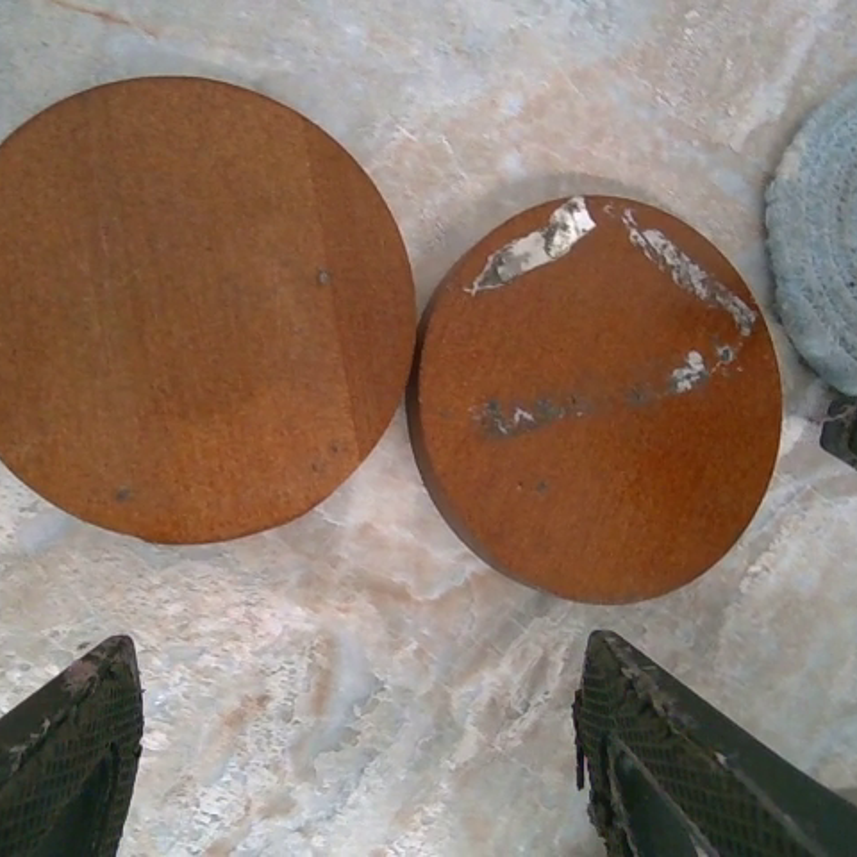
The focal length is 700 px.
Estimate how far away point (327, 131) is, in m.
0.184
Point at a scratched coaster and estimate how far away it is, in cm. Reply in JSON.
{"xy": [595, 397], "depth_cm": 18.5}
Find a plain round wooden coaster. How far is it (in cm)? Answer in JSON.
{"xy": [179, 293], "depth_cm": 16.2}
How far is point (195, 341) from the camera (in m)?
0.162
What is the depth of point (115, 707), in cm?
8.6
